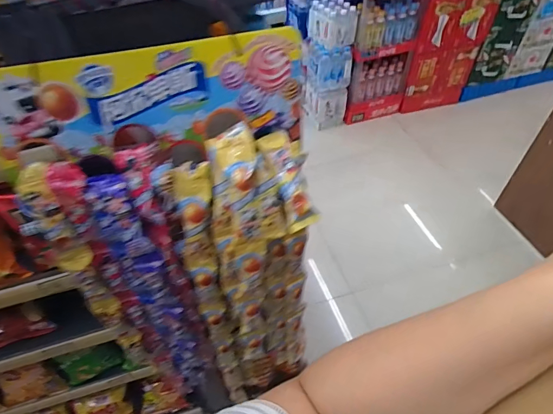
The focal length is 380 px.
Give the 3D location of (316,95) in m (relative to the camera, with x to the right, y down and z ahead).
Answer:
(0.225, -0.644, 2.210)

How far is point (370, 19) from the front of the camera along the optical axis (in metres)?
1.95

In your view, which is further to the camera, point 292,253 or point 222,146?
point 292,253

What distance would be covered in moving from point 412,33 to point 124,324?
6.795 feet

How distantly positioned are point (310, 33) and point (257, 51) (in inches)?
74.34

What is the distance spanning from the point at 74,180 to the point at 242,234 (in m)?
0.20

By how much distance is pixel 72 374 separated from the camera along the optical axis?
90.6 centimetres

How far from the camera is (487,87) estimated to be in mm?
2451

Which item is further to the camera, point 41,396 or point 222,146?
point 41,396

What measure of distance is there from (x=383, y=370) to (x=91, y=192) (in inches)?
13.48

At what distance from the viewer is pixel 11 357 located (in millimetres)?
751

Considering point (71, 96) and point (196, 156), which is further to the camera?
point (196, 156)

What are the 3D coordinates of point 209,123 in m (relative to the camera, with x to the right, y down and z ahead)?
(-0.075, -0.092, 0.412)

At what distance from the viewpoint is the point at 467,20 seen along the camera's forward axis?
2.08 metres

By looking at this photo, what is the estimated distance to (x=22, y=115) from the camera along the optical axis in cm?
36.5

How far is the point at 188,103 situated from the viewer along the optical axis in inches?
15.36

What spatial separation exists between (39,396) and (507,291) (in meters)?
1.10

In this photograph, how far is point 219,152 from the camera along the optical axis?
42.1 centimetres

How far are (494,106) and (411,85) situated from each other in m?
0.64

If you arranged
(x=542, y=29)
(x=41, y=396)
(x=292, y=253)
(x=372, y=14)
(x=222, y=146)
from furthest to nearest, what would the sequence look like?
(x=542, y=29) > (x=372, y=14) > (x=41, y=396) > (x=292, y=253) > (x=222, y=146)

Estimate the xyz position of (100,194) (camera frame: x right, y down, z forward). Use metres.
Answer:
(-0.198, -0.014, 0.411)

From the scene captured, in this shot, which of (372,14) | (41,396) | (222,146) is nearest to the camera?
(222,146)

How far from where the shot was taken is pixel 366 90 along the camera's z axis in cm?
225.3
